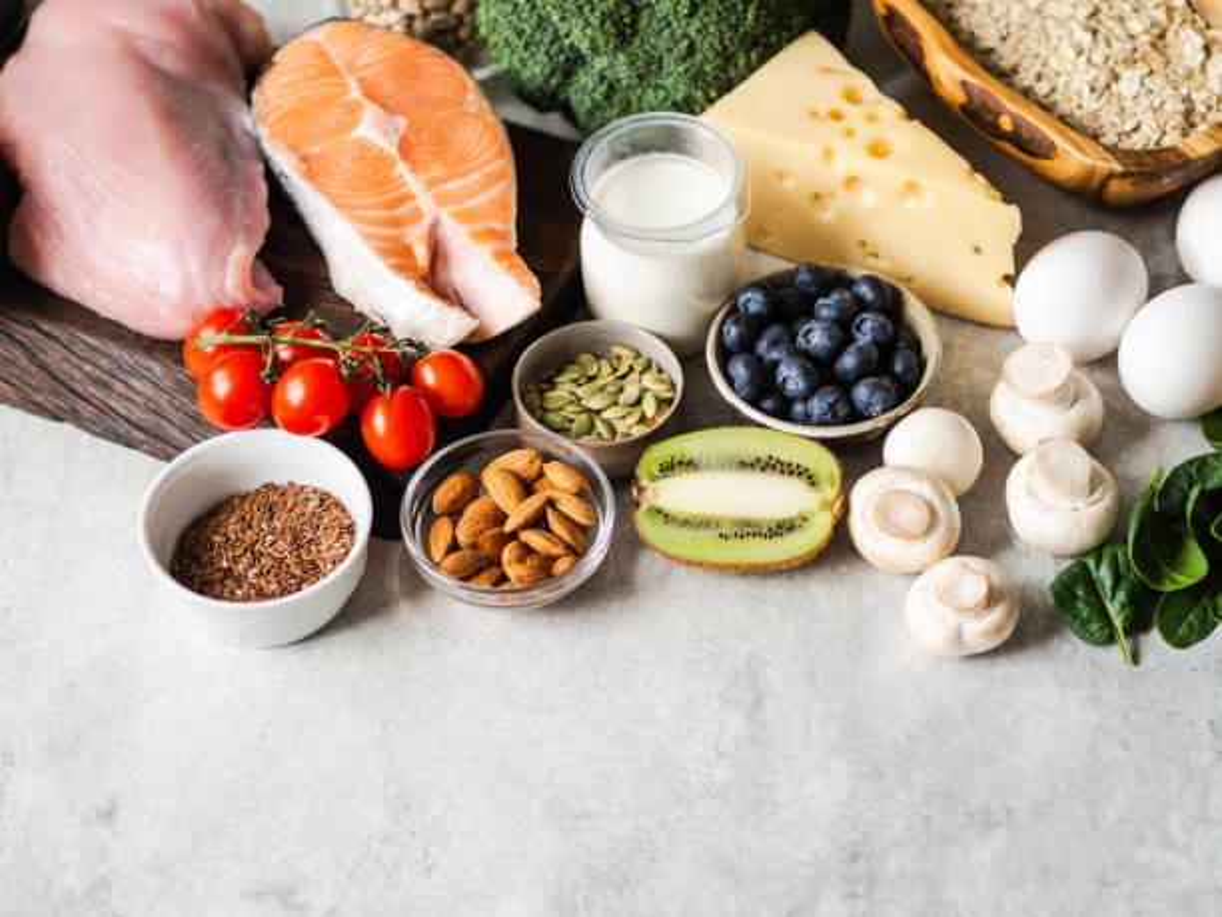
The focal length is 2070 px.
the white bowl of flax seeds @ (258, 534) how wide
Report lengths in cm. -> About 7.9 centimeters
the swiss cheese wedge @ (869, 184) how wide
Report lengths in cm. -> About 6.5 centimeters
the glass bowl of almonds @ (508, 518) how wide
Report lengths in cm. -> About 7.3 centimeters
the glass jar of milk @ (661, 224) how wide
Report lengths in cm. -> About 6.0 centimeters
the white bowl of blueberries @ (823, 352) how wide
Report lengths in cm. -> About 8.3 centimeters
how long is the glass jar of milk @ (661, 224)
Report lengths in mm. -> About 87 millimeters
